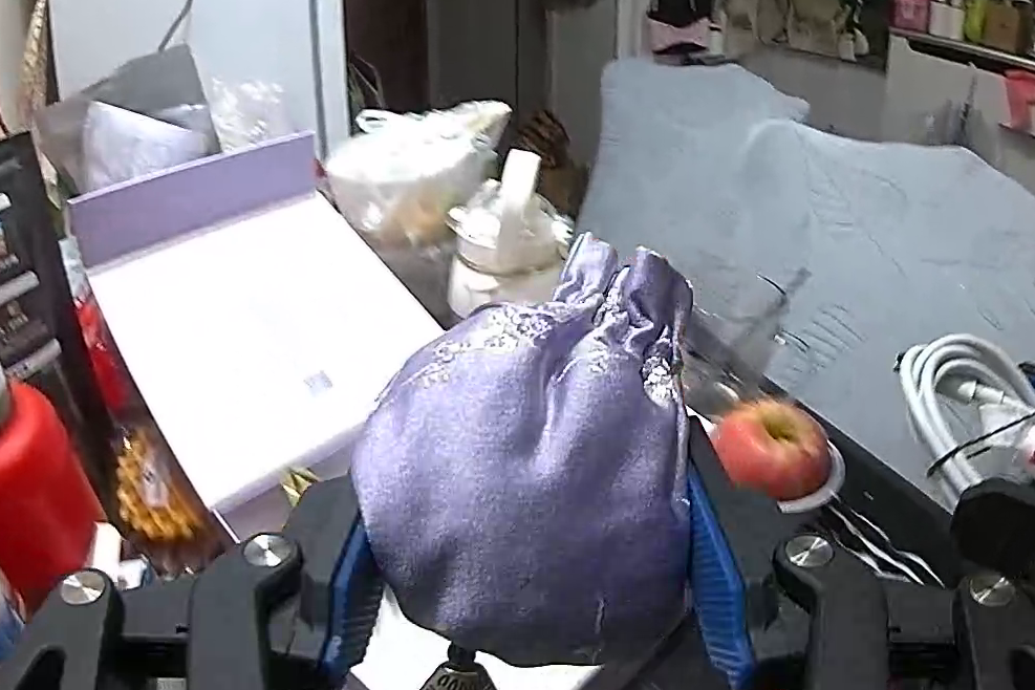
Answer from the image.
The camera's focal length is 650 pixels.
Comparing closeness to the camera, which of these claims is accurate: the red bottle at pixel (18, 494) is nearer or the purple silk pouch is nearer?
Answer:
the purple silk pouch is nearer
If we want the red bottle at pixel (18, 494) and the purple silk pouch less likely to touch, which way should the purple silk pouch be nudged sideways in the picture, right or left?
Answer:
right
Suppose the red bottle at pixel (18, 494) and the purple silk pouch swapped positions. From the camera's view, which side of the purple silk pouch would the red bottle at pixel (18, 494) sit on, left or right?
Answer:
right
